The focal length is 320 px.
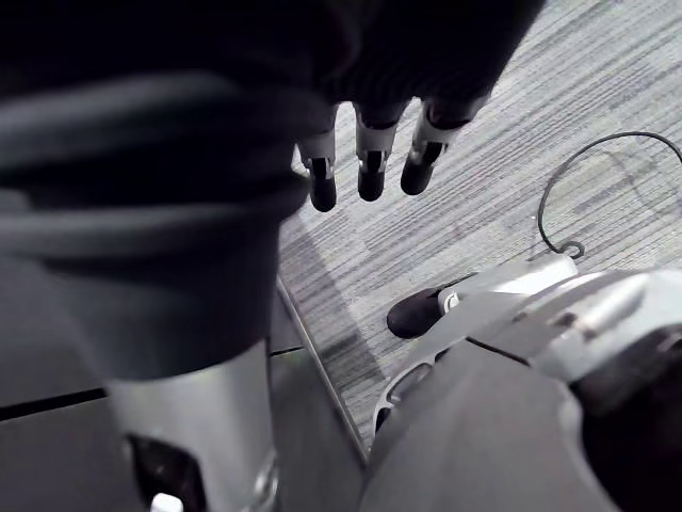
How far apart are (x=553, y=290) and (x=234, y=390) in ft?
0.376

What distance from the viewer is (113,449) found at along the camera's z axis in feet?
0.420

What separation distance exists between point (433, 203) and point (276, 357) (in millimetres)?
432

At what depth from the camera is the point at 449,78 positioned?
75 millimetres

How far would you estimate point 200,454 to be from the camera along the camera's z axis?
0.069 meters

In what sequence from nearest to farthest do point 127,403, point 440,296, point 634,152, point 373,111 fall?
point 127,403, point 373,111, point 440,296, point 634,152

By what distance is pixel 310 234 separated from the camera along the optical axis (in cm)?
64.6

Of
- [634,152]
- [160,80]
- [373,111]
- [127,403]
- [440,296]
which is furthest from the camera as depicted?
[634,152]

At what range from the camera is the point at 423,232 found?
23.13 inches

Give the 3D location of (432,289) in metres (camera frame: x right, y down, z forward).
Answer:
(0.175, 0.038, 0.559)

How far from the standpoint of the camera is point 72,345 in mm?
136

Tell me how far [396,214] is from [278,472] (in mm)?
486

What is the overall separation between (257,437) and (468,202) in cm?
58.2

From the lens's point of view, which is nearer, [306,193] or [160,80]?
[160,80]

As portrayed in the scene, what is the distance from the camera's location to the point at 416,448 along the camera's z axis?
0.286 ft

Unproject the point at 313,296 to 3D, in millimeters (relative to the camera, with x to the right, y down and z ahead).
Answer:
(-34, 55, 629)

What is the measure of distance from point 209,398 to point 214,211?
0.130ft

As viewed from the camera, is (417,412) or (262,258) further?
(417,412)

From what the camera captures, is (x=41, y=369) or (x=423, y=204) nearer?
(x=41, y=369)

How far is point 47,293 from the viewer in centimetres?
13.8

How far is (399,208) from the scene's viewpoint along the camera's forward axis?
23.73 inches

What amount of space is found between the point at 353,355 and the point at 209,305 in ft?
1.845

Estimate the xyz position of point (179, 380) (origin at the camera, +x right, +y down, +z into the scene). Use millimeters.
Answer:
(-30, 23, 65)
